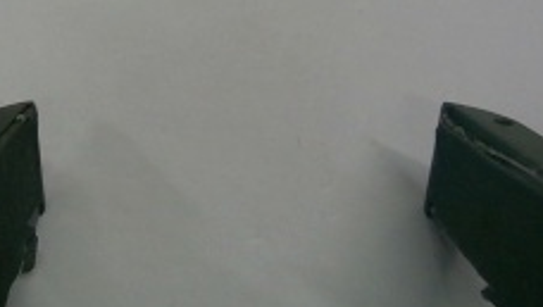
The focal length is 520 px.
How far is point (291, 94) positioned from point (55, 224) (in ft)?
0.19

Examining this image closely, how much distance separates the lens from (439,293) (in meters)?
0.11

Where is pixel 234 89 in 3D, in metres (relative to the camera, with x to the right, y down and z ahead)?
(-0.009, -0.015, 0.118)

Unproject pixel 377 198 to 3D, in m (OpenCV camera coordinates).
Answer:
(0.021, 0.009, 0.113)

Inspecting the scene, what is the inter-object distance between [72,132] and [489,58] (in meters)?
0.10

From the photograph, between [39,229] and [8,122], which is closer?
[8,122]

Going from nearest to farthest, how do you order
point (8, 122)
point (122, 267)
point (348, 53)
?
point (8, 122) < point (122, 267) < point (348, 53)

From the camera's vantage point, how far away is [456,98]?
0.13 metres

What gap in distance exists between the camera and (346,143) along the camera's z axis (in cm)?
11.7

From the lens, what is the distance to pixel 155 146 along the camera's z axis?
0.11 metres

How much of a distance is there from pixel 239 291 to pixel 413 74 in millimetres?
65

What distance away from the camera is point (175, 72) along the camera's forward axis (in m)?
0.12

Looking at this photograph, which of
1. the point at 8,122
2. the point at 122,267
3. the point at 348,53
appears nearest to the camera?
the point at 8,122

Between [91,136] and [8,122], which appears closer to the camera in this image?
[8,122]

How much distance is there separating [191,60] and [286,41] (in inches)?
0.94

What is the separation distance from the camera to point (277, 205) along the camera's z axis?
0.11m

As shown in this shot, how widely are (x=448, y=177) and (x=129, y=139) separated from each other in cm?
6.3

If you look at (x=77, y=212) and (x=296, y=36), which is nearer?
(x=77, y=212)

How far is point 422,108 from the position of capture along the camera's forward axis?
0.12 m

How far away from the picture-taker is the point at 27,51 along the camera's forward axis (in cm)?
11.4

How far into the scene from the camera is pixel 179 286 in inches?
3.94

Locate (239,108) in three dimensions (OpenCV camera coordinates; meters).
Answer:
(-0.007, -0.010, 0.116)
